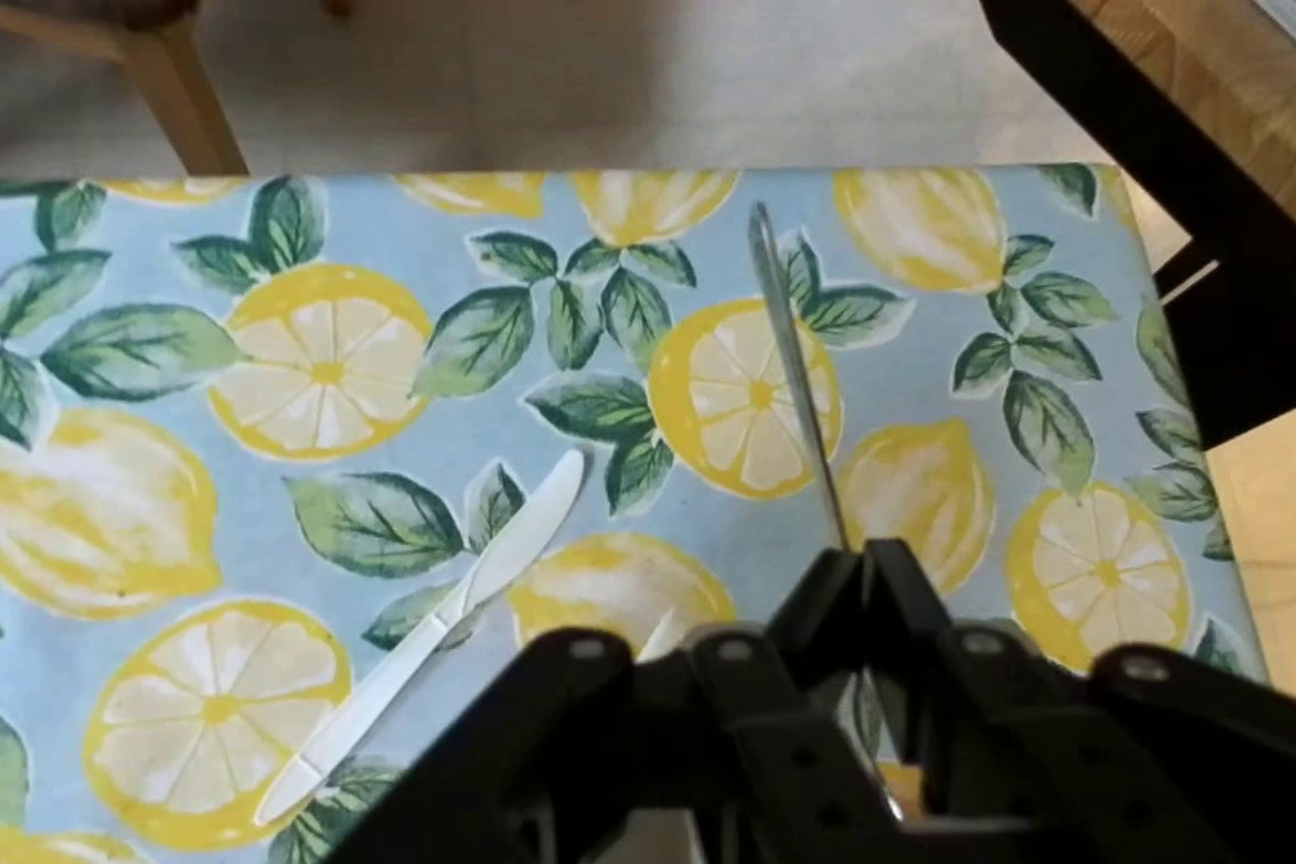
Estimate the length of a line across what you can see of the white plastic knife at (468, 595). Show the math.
Actual span: about 15.2 cm
Edges: (259, 825), (583, 471)
Span in the image = sqrt((583 - 259)^2 + (825 - 471)^2) = 480 px
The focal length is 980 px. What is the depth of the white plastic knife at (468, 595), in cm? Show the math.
Distance from the camera = focal length * actual span / span in the image = 980 * 15.2 / 480 = 31.0 cm
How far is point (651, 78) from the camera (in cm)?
133.4
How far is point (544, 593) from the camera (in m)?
0.34
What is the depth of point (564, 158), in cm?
128.2
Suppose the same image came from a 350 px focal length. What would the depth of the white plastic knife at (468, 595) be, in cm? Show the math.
Distance from the camera = focal length * actual span / span in the image = 350 * 15.2 / 480 = 11.1 cm
